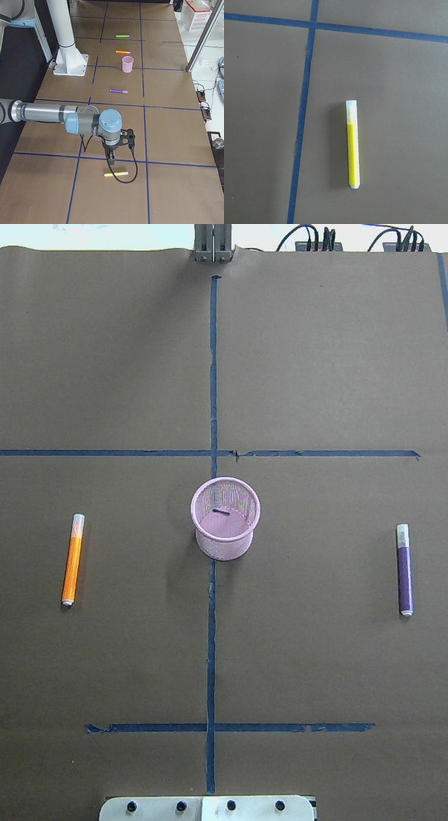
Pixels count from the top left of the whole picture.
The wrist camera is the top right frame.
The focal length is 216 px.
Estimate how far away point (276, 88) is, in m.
0.337
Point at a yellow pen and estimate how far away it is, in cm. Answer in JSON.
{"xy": [352, 144], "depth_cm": 32.9}
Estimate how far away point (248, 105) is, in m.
0.338
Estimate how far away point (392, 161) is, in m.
0.336
